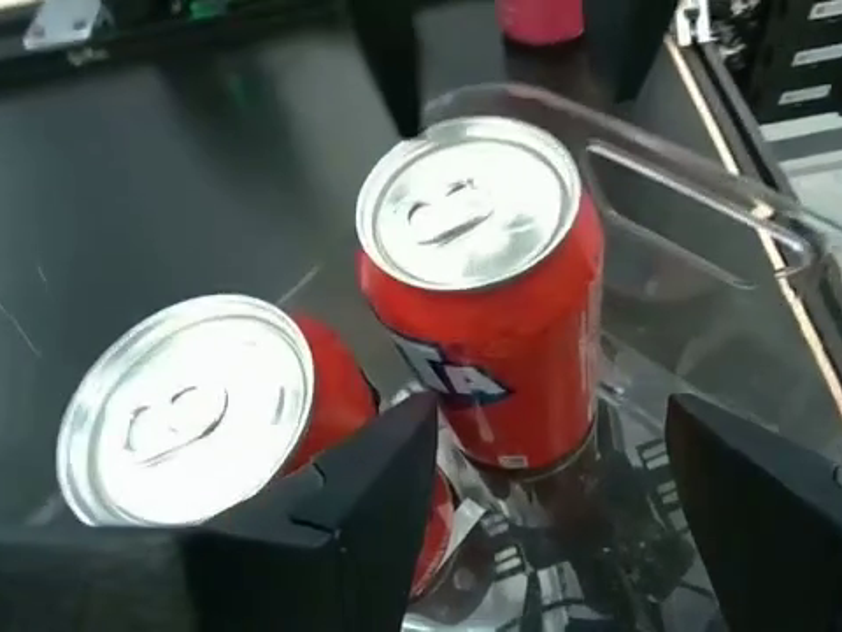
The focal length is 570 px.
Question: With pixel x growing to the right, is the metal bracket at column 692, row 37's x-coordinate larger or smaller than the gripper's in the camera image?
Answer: Larger.

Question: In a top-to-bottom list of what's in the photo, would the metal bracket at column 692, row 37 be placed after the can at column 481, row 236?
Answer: No.

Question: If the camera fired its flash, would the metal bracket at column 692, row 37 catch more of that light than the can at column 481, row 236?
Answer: No.

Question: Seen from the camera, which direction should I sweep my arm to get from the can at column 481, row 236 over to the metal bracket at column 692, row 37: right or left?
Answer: Right.

